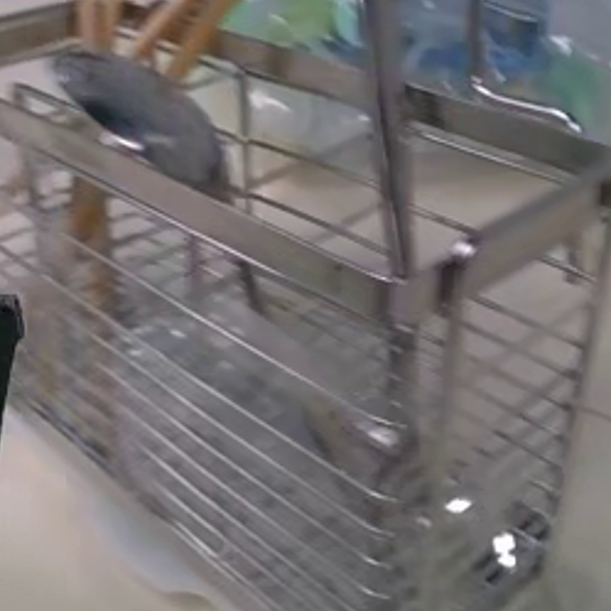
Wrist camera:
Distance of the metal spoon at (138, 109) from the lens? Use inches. 9 in
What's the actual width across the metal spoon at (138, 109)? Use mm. 19 mm
